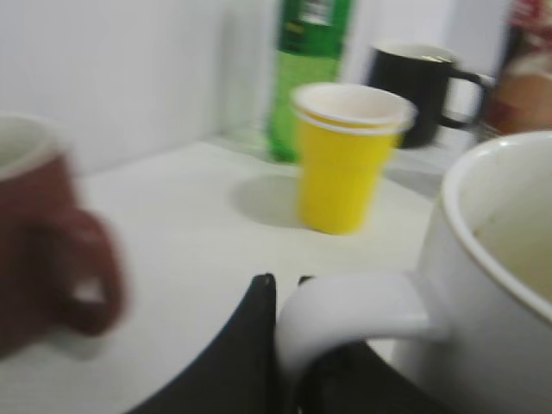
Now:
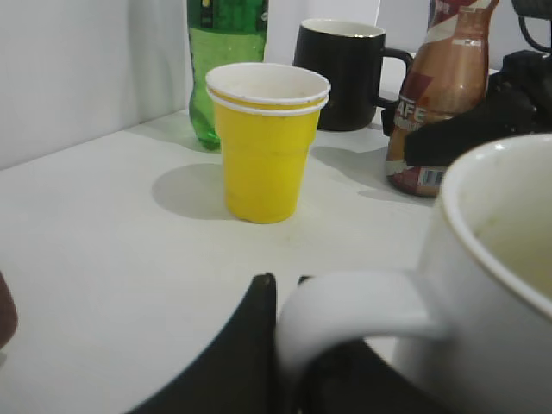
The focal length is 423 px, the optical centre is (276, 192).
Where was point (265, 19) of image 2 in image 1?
[343, 42]
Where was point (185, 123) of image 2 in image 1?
[258, 136]
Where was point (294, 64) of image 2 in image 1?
[370, 84]
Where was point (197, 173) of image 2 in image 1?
[271, 183]
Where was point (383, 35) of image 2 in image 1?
[457, 59]
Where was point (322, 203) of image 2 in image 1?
[390, 219]
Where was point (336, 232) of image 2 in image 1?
[405, 248]
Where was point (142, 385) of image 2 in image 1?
hidden
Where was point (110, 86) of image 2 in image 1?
[197, 100]
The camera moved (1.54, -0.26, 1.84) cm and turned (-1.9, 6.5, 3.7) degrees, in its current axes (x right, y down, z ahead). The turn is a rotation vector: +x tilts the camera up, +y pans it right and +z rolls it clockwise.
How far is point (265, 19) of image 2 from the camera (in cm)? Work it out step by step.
Same point in image 1: (343, 42)
Lens distortion: small
Corrected for the turn = (343, 42) rotated by (1.9, -6.5, -3.7) degrees = (285, 25)
Disparity in x = 285 - 265 = 20 px
Pixels from centre = 285 - 276 = 9 px
Depth = (focal length × move right - pixels from centre × move ahead) / disparity = (423 × 1.54 - 9 × 1.84) / 20 = (651.42 - 16.56) / 20 = 634.86 / 20 = 31.7 cm
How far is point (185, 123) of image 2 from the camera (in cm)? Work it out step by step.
Same point in image 1: (258, 136)
Lens distortion: small
Corrected for the turn = (258, 136) rotated by (1.9, -6.5, -3.7) degrees = (205, 124)
Disparity in x = 205 - 185 = 20 px
Pixels from centre = 205 - 276 = -71 px
Depth = (focal length × move right - pixels from centre × move ahead) / disparity = (423 × 1.54 - (-71) × 1.84) / 20 = (651.42 - (-130.64)) / 20 = 782.06 / 20 = 39.1 cm
